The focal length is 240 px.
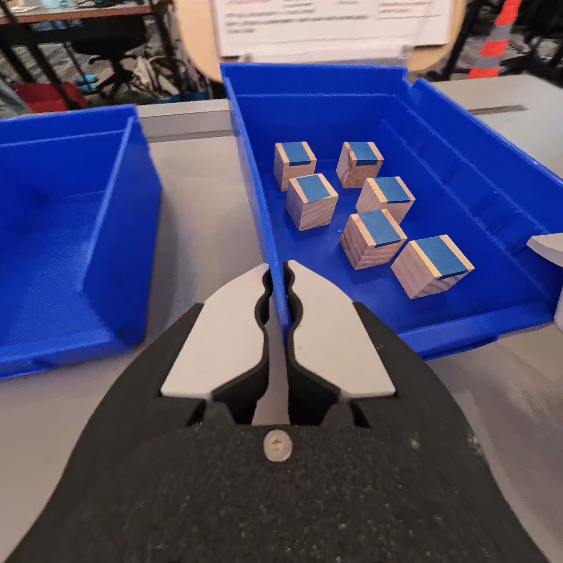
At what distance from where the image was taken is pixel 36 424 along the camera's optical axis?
0.193 m

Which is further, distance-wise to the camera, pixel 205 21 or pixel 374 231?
pixel 205 21

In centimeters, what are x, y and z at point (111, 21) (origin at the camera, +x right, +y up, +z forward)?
(-116.4, 177.9, 161.8)

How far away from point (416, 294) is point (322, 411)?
17.8cm

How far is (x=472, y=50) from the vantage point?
2787 mm

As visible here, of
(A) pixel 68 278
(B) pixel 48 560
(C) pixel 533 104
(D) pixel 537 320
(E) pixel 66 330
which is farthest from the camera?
(C) pixel 533 104

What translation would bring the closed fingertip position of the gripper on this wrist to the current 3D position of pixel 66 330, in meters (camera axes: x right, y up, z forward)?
(-0.214, -0.059, 0.093)

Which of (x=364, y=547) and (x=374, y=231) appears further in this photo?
(x=374, y=231)

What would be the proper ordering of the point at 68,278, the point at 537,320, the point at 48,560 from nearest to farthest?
the point at 48,560 < the point at 537,320 < the point at 68,278

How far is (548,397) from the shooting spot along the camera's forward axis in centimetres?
19.2

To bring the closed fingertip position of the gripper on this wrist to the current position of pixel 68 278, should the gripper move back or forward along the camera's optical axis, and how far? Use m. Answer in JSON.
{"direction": "forward", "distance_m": 0.130}

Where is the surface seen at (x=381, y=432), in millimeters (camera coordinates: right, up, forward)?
(23, -35, 54)

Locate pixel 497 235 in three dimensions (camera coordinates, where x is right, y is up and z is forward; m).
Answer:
(0.181, 0.038, 0.198)

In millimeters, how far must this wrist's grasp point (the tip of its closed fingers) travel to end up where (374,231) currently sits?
111

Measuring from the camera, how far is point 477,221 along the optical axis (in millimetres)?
209

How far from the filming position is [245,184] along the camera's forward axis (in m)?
0.230

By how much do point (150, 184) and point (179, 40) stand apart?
8.109 feet

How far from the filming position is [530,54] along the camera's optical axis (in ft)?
6.716

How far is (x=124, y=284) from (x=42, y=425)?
0.129 m

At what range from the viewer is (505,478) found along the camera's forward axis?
0.542 feet

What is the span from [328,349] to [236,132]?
21.0cm

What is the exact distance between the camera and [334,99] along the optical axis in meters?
0.271

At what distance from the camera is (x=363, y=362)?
0.233 ft

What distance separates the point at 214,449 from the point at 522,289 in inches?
9.64

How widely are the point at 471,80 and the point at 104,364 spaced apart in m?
0.899

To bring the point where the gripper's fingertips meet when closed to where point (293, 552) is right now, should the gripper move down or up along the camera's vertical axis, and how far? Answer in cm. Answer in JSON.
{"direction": "down", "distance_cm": 5.2}
